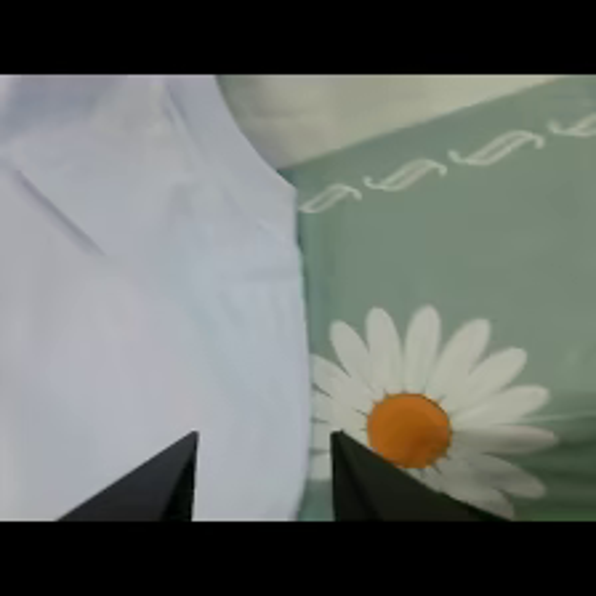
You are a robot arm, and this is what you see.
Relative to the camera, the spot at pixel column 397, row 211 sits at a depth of 25.4 centimeters.
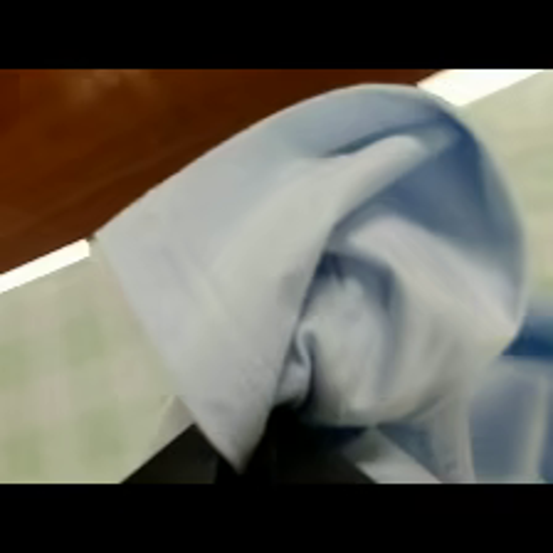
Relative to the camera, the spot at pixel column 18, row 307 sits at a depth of 49.7 centimeters.
